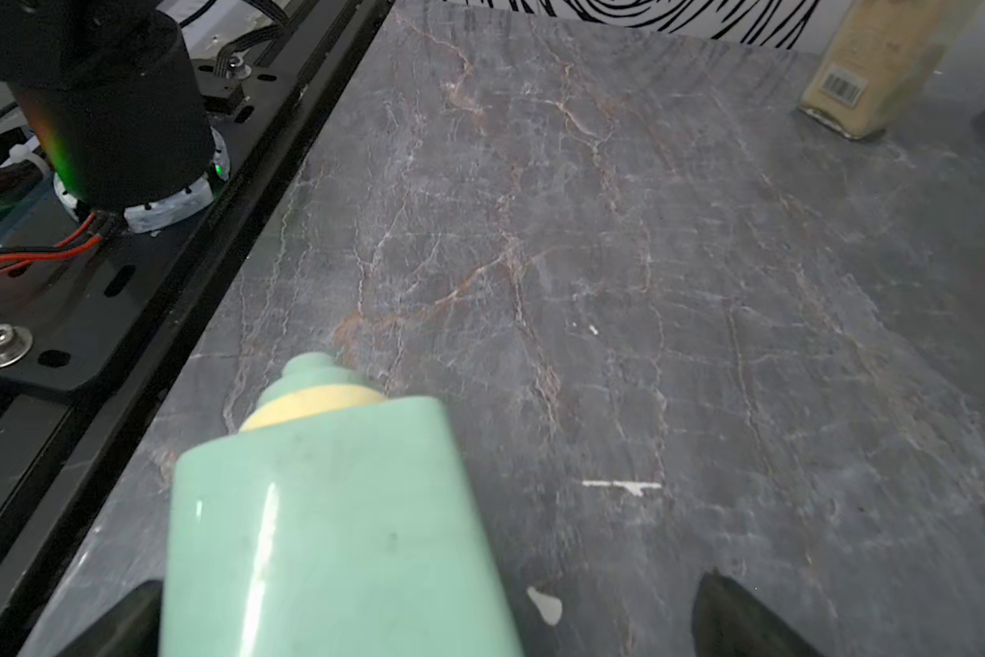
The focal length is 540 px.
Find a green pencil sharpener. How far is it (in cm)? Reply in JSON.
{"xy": [337, 569], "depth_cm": 8.1}
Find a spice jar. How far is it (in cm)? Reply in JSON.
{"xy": [891, 31], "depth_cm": 27.0}
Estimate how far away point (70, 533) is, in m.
0.161
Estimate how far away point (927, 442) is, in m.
0.189
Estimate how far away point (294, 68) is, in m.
0.317
